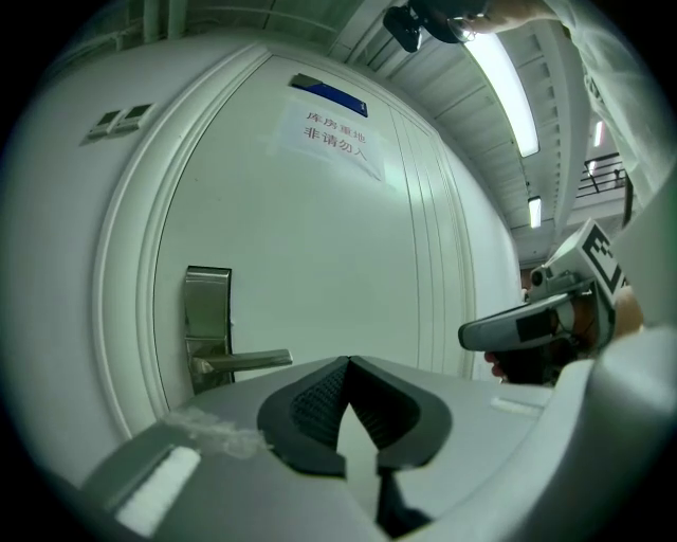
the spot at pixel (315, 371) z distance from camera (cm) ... 8.1
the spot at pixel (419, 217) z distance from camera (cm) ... 47.3
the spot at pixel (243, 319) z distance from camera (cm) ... 22.0
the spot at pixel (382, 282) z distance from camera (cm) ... 36.1
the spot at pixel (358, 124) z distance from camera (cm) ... 40.6
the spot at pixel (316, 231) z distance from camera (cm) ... 29.9
